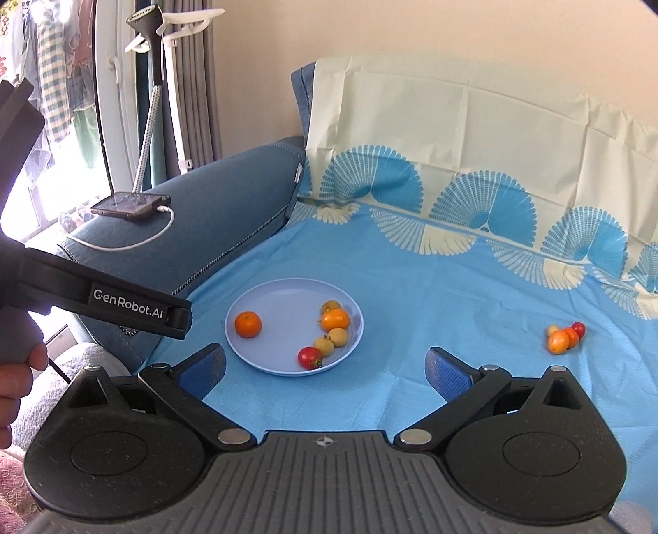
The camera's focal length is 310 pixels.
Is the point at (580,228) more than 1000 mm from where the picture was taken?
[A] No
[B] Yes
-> A
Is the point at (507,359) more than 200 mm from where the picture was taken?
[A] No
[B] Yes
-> B
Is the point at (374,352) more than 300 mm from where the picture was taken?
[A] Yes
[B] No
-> A
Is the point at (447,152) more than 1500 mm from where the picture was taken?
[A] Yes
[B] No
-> B
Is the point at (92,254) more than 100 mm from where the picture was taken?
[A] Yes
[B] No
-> A
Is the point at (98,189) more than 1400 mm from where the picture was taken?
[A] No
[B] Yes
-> B
